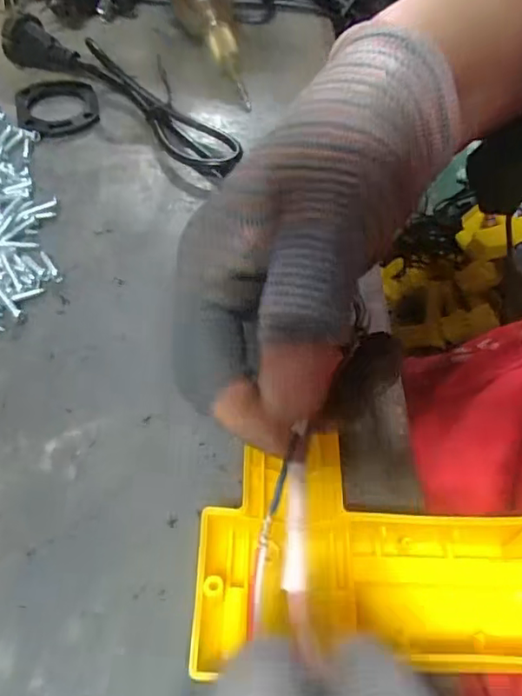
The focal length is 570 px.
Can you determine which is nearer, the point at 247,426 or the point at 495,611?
the point at 247,426

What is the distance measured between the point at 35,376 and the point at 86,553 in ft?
0.263

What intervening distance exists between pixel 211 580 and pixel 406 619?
68 mm

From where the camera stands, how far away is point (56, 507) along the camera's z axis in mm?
216

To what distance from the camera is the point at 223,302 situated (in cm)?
17.6

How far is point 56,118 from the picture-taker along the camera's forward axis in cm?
34.8

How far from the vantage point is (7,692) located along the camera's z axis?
0.605 ft

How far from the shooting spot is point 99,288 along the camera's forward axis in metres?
0.276

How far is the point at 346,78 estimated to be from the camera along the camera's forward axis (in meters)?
0.173

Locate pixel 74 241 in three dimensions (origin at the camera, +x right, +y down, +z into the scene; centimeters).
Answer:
(-9.7, -5.5, 29.3)

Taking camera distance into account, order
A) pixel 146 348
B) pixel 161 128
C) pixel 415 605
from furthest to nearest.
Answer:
pixel 161 128 → pixel 146 348 → pixel 415 605

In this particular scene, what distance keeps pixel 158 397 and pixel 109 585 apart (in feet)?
0.239

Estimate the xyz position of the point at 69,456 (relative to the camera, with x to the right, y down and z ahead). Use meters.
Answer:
(-0.076, 0.042, 0.229)

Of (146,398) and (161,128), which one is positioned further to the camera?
(161,128)

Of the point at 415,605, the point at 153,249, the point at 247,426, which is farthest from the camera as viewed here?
the point at 153,249

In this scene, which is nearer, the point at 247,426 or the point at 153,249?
the point at 247,426

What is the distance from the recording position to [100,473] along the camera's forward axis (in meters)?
0.225

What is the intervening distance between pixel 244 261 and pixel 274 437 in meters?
0.054

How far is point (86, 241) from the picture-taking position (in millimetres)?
294

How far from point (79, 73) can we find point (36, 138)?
0.071 metres

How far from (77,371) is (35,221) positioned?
0.314 feet

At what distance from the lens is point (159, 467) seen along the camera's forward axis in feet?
0.740

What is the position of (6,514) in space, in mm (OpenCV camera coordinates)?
(-92, 60, 212)
